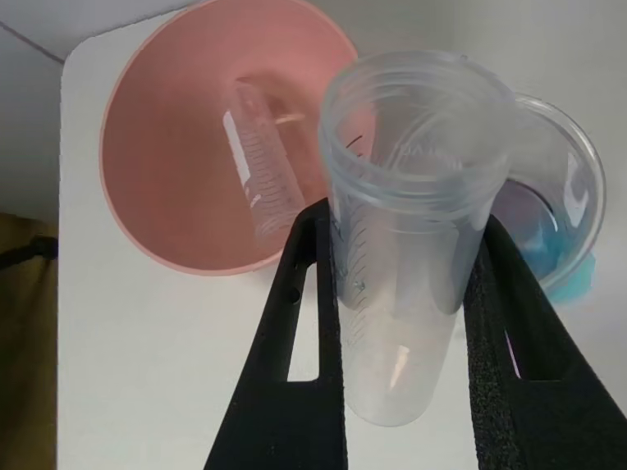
1. What's the additional depth of the bowl at pixel 177,151 compared with the spot at pixel 377,217?
0.232 m
2. Give me the depth of the spot at pixel 196,33.
0.298 m
3. In this picture, how far from the camera is the spot at pixel 290,172?
0.290 m
4. Please verify whether the lens is less than 0.13 m from the container at pixel 571,184. Write 1 for yes and 0 for no.
0
